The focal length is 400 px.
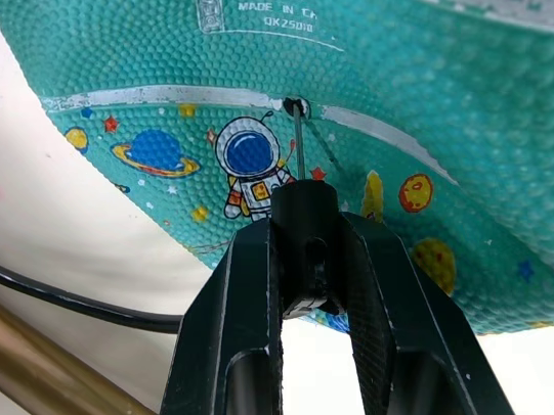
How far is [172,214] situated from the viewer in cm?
12.3

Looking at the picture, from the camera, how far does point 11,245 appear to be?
0.204 meters

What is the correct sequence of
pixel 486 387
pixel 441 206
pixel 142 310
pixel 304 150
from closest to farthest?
pixel 486 387
pixel 441 206
pixel 304 150
pixel 142 310

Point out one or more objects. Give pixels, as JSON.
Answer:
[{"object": "needle", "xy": [296, 146]}]

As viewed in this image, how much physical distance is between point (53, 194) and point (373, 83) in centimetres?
19.1

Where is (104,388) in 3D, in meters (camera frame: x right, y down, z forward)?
(-0.074, 0.078, 0.169)

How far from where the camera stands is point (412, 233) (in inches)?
3.51

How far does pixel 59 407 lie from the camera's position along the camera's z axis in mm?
162

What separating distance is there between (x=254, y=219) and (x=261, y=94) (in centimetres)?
3.7

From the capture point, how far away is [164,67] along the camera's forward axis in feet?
0.356

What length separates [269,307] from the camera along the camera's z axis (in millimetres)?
68

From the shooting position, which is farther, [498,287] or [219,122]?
[219,122]

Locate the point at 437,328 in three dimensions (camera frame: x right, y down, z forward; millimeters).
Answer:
(26, 20, 65)

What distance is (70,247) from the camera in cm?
20.1

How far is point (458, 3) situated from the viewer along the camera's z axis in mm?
47

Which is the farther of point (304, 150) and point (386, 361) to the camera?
point (304, 150)

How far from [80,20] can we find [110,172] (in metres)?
0.042

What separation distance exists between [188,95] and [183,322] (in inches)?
2.69
